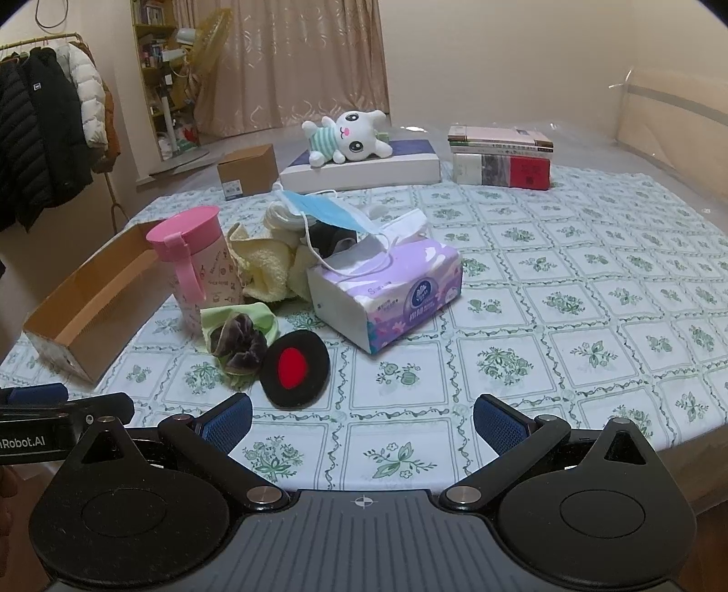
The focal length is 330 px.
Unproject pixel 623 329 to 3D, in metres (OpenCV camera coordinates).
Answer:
(0.293, 0.017, 0.301)

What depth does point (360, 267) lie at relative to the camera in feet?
1.05

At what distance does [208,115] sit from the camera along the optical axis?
1991 millimetres

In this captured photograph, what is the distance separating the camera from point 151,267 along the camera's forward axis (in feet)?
1.36

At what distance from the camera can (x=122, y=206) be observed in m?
1.53

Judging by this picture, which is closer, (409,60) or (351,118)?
(351,118)

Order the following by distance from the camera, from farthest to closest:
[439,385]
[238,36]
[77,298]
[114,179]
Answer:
[238,36], [114,179], [77,298], [439,385]

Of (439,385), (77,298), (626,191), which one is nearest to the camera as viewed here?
(439,385)

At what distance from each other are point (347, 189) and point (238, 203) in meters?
0.27

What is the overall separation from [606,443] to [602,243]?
1.727 ft

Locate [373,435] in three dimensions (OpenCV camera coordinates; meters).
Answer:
(0.008, 0.096, 0.260)

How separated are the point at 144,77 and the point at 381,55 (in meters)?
1.46

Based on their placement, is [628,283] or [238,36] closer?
[628,283]

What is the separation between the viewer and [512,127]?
1.33m

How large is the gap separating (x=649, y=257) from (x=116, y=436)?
2.151ft

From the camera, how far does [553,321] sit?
0.33 m

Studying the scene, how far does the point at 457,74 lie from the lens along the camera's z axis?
1.22m

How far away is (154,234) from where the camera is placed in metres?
0.33

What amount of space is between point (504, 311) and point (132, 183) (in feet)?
6.85

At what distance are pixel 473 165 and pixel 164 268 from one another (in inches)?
24.95

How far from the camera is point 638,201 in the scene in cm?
59.4

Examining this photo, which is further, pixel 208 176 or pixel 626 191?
pixel 208 176

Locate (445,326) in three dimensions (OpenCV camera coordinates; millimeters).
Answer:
(84, 12, 342)
